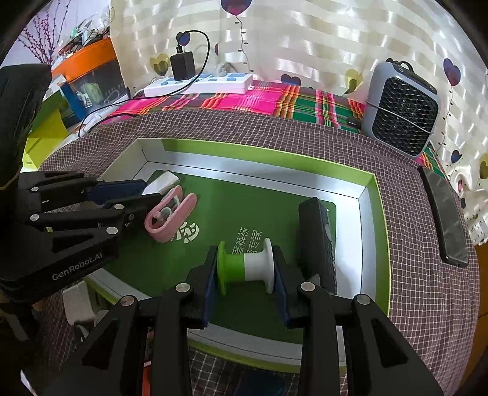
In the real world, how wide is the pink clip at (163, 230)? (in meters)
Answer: 0.024 meters
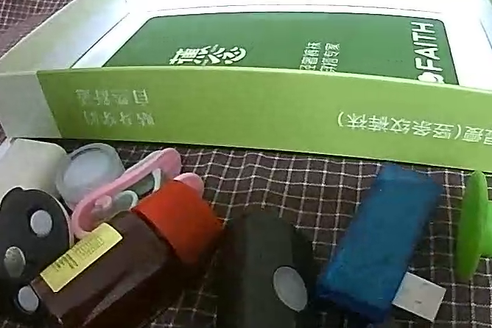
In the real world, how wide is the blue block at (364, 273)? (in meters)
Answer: 0.021 meters
